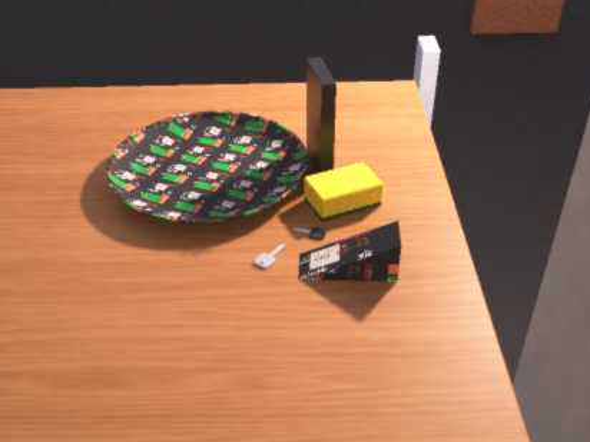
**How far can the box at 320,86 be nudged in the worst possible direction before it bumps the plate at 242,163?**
0.9cm.

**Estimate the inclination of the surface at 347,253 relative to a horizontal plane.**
25°.

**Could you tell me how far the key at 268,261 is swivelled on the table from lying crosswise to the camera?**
53°.

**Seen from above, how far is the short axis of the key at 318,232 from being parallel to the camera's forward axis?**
18°.

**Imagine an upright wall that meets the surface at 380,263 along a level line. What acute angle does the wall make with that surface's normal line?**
90°.

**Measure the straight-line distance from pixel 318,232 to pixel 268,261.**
8.2cm.

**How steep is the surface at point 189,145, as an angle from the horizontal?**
1°.

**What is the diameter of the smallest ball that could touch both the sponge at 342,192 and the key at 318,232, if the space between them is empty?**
1.6cm.

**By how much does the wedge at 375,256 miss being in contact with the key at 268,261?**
2.1cm.

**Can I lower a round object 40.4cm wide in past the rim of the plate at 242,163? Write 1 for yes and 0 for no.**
0

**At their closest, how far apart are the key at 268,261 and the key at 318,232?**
3.0cm.

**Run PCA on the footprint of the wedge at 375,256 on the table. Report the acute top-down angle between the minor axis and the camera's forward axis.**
2°.

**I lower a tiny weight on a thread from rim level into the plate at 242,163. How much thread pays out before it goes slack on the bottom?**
2.0cm.

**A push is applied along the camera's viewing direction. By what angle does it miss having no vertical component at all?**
37°.

